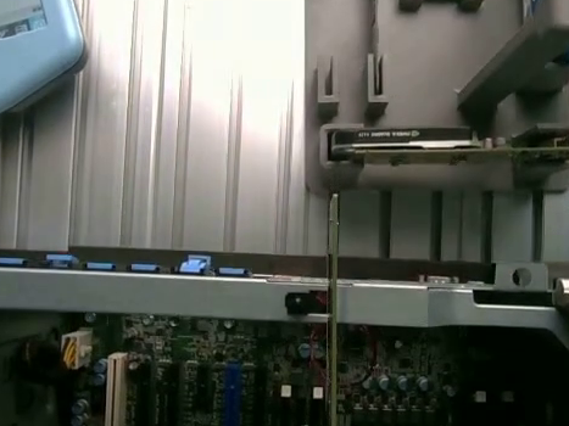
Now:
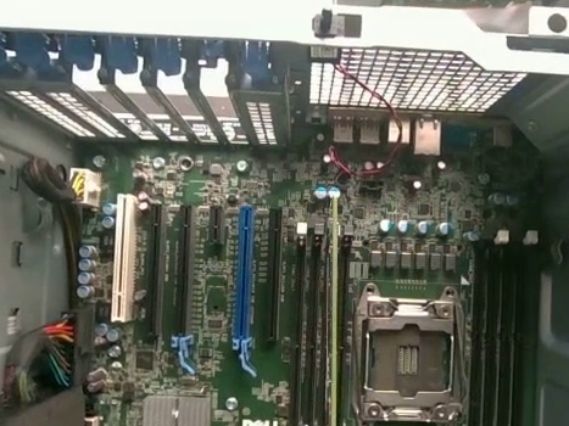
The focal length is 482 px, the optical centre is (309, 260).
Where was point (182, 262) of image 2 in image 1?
[171, 415]
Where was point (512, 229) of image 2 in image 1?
[488, 386]
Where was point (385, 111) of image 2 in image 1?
hidden
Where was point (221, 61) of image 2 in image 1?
hidden
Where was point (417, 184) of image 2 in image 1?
[398, 343]
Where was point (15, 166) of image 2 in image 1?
[8, 356]
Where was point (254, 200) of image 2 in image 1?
[240, 354]
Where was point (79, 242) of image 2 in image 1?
[72, 399]
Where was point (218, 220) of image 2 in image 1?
[205, 379]
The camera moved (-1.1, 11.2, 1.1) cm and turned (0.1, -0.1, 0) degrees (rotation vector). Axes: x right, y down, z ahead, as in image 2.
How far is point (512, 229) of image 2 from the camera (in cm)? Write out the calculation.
Same point in image 1: (488, 386)
Lens distortion: small
Corrected for the turn = (488, 386) rotated by (-0.1, 0.1, 0) degrees = (489, 387)
Disparity in y = 387 - 229 = 158 px
Pixels from centre = 387 - 260 = 127 px
Depth = (focal length * move down - pixels from centre * move ahead) / disparity = (482 * 11.2 - 127 * 1.1) / 158 = (5398.4 - 139.7) / 158 = 5258.7 / 158 = 33.3 cm
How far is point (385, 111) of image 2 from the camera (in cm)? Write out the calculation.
Same point in image 1: hidden, so can't triangulate
Depth by eye ~ 30.4 cm
